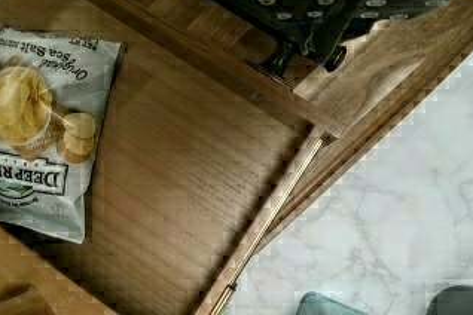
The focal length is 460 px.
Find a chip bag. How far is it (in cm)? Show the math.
Pixel: (45, 100)
Opposite edges: (20, 225), (56, 34)
Size in the image = sqrt((56 - 20)^2 + (225 - 34)^2) = 194 px
Physical size: about 17.2 cm
Depth = focal length * physical size / size in the image = 460 * 17.2 / 194 = 40.8 cm
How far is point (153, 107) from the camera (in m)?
0.43
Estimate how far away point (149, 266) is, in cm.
41.9
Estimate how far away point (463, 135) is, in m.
0.44
